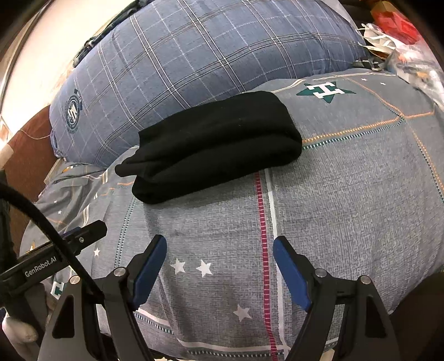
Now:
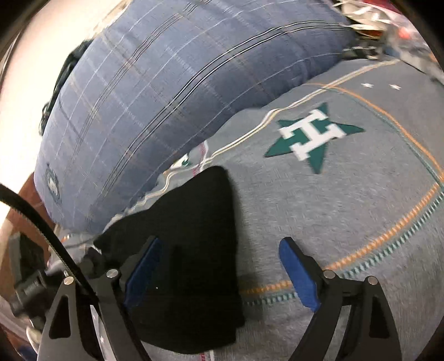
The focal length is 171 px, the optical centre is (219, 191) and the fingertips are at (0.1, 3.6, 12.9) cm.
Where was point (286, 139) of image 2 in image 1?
[310, 90]
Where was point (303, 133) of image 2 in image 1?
[320, 89]
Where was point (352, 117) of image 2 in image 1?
[350, 88]
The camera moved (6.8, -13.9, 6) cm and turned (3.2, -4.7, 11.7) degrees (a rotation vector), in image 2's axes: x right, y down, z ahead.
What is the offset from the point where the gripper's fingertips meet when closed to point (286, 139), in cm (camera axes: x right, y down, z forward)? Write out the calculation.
Match in image 1: (310, 90)
Lens distortion: too large to triangulate
Estimated depth ≈ 16.6 cm
Right of the camera ≈ 7.2 cm
Down from the camera ≈ -5.5 cm
Offset = (right, down, depth) - fingertips = (7.2, -5.5, 16.6) - (0.1, 3.6, 12.9) = (7.1, -9.1, 3.7) cm
If I closed now, would that point be between the fingertips? no
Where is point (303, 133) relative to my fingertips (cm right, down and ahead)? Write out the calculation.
Match in image 1: (320, 89)
Lens distortion: too large to triangulate
Estimated depth ≈ 15.5 cm
Right of the camera ≈ 8.8 cm
Down from the camera ≈ -6.1 cm
Offset = (right, down, depth) - fingertips = (8.8, -6.1, 15.5) - (0.1, 3.6, 12.9) = (8.7, -9.7, 2.6) cm
If I closed now, would that point be between the fingertips? no
